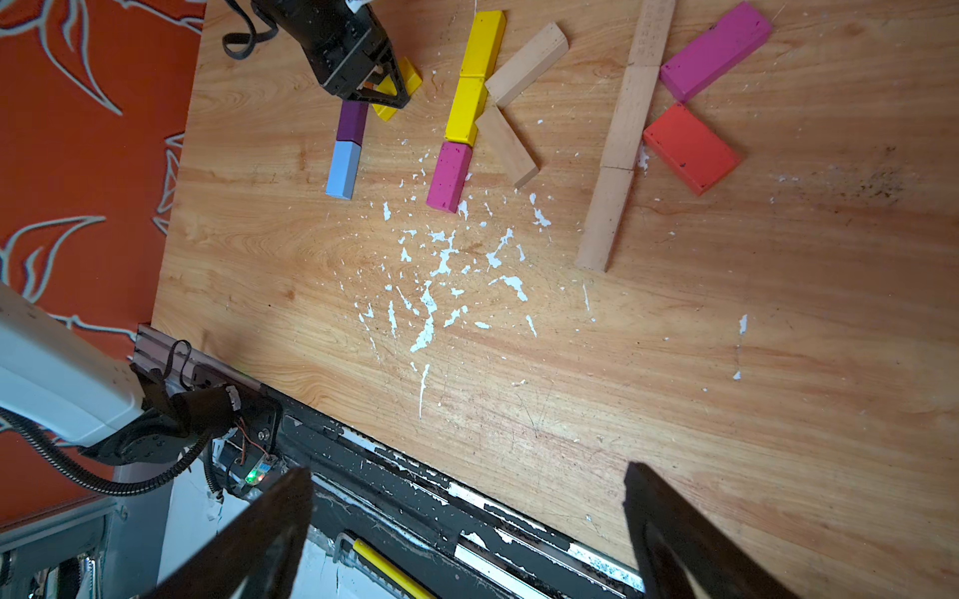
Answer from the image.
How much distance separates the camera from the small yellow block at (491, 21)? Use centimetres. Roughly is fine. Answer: 32 centimetres.
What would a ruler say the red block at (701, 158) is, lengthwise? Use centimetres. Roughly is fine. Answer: 6 centimetres.
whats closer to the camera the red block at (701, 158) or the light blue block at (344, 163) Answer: The red block.
